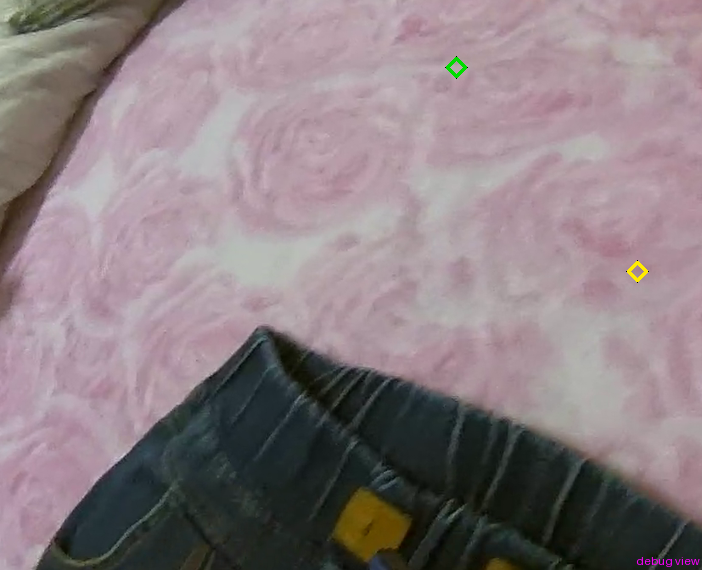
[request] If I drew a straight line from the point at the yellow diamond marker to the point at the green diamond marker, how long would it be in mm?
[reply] ~182 mm
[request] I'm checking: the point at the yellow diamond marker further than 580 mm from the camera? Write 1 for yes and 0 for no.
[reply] 0
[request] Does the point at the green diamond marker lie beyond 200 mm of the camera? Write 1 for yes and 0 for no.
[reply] 1
